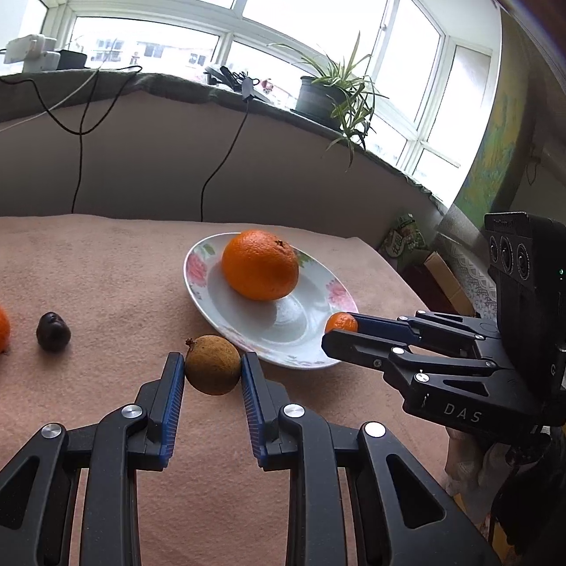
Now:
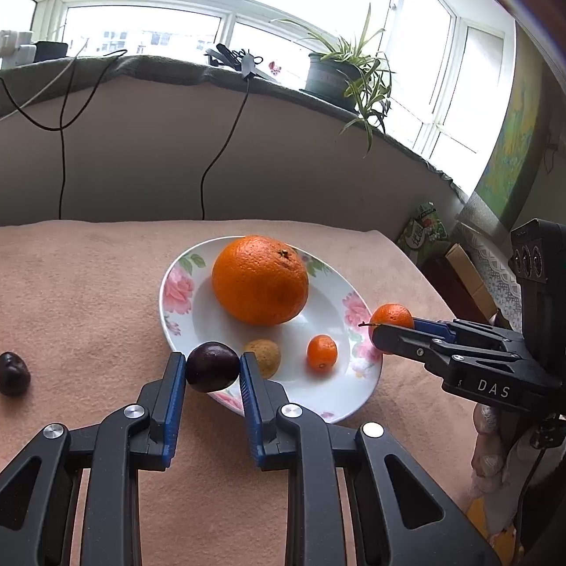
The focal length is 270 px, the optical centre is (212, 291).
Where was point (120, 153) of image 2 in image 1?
[132, 161]
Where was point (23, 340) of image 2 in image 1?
[59, 307]
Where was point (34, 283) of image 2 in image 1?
[66, 262]
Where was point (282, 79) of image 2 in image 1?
[274, 97]
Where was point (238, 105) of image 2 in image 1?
[238, 123]
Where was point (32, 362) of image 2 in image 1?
[70, 324]
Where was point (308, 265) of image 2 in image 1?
[297, 257]
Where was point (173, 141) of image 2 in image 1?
[179, 152]
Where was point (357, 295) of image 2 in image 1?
[338, 282]
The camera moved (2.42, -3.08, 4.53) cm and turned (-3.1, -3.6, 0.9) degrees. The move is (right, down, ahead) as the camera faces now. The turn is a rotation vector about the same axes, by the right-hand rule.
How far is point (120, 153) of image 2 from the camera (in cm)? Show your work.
Same point in image 1: (132, 161)
Lens distortion: too large to triangulate
Depth ≈ 34.1 cm
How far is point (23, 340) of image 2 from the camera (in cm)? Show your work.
Same point in image 1: (59, 307)
Lens distortion: too large to triangulate
Depth ≈ 15.6 cm
